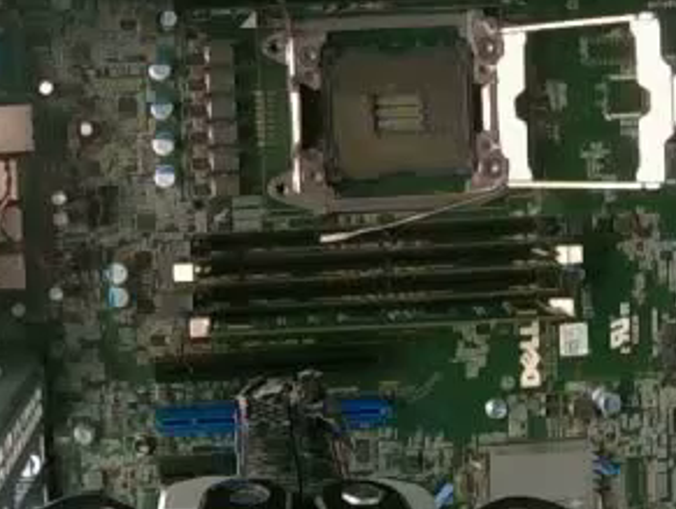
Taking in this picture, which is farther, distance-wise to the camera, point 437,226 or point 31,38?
point 437,226

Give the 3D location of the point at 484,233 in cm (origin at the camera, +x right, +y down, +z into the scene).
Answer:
(5.7, -0.9, 37.0)

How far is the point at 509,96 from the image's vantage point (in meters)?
0.355

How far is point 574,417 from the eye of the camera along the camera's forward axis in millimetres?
389

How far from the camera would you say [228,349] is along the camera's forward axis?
36.3 centimetres

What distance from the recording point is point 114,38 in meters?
0.342

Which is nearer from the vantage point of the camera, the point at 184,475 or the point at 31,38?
the point at 31,38

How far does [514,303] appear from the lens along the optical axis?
37.4 centimetres

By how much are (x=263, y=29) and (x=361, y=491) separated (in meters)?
0.262

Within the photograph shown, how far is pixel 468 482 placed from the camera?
1.269 ft

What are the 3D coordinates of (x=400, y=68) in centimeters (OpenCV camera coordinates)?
(2.4, -7.3, 35.7)

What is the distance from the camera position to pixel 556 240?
1.228ft

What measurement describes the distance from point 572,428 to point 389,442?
7.5 centimetres

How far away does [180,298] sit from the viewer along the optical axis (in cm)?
34.8

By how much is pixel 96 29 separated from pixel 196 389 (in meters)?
0.147

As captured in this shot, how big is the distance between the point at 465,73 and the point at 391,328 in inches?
4.13

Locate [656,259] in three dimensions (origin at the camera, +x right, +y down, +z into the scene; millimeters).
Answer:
(127, 1, 384)

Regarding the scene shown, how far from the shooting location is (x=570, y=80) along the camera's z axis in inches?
14.52

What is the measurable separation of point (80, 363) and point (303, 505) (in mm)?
261

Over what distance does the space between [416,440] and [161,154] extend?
6.05 inches

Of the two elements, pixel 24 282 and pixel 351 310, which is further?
pixel 351 310
